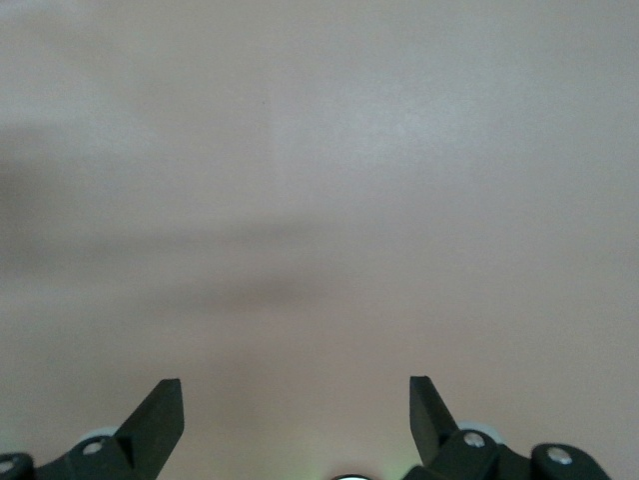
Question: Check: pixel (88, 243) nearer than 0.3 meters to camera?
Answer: no

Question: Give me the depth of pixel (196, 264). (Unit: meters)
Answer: about 0.647 meters

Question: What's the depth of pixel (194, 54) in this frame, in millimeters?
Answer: about 580 millimeters

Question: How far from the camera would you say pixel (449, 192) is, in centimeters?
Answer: about 61.0 centimeters

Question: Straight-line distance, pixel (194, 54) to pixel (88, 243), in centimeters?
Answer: about 35.5 centimeters

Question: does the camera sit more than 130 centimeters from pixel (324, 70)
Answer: no

